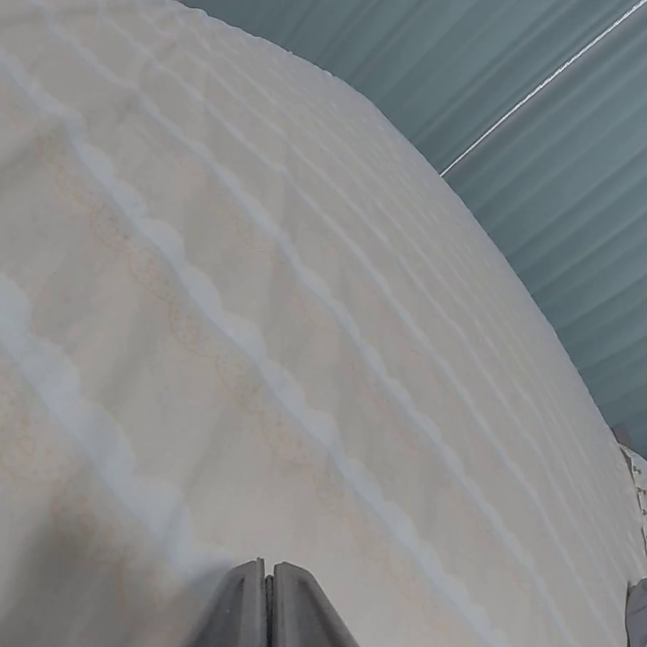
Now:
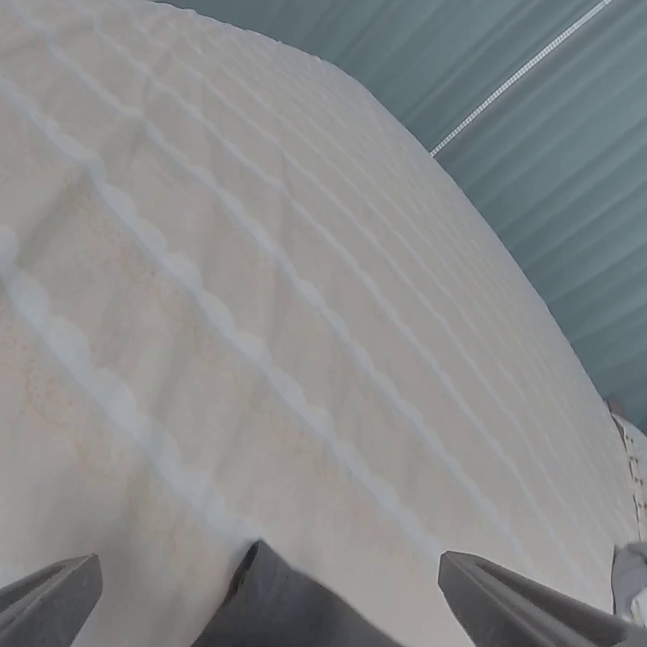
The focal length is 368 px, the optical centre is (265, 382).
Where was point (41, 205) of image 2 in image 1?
[4, 154]
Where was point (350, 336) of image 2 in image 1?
[360, 335]
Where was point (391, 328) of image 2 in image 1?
[405, 332]
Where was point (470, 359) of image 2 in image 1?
[487, 375]
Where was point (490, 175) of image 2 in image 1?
[497, 200]
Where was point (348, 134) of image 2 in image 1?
[357, 142]
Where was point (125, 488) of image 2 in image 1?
[51, 497]
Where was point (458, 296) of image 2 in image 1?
[471, 309]
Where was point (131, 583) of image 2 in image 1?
[49, 632]
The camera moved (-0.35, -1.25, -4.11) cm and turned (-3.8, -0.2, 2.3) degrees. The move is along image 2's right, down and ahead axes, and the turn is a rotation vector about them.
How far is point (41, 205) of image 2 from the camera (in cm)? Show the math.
Same point in image 1: (4, 154)
Lens distortion: too large to triangulate
Depth ≈ 15.7 cm
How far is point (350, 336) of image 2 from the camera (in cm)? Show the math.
Same point in image 1: (360, 335)
Lens distortion: small
Without the rotation = (360, 335) rotated by (3.8, 0.2, -2.3) degrees = (360, 306)
Disparity in y = 306 - 336 = -30 px
Pixels from centre = 306 - 382 = -76 px
Depth = (focal length · move down - pixels from centre · move ahead) / disparity = (368 · (-1.25) - (-76) · (-4.11)) / (-30) = (-460 - 312.36) / (-30) = -772.36 / (-30) = 25.7 cm
